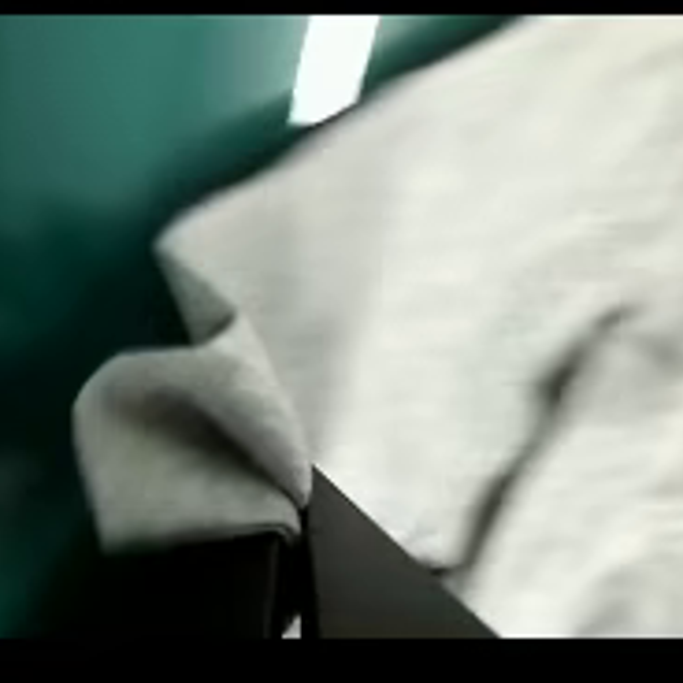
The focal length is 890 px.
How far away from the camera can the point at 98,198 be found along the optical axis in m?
0.143

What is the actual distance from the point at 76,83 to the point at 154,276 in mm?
37

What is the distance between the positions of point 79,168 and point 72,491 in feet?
0.202

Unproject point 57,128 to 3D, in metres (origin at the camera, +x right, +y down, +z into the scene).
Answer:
(-0.043, -0.032, 0.133)

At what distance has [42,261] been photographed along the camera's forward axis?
14.1 cm

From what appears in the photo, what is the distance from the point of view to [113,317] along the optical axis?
15.4 cm

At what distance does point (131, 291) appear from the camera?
0.507 ft

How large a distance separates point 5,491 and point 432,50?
0.380 ft

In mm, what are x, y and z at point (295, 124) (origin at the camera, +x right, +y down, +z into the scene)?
(-8, -40, 163)

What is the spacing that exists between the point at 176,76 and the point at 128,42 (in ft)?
0.034

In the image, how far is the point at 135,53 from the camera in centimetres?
13.7

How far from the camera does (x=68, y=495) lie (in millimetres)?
164

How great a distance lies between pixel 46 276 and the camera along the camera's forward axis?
143 millimetres

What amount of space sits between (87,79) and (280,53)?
36mm

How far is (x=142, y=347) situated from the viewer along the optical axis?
0.160 meters

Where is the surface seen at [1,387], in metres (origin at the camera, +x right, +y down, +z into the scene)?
(-0.057, 0.008, 0.146)

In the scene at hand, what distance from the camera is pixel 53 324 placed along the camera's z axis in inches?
5.80
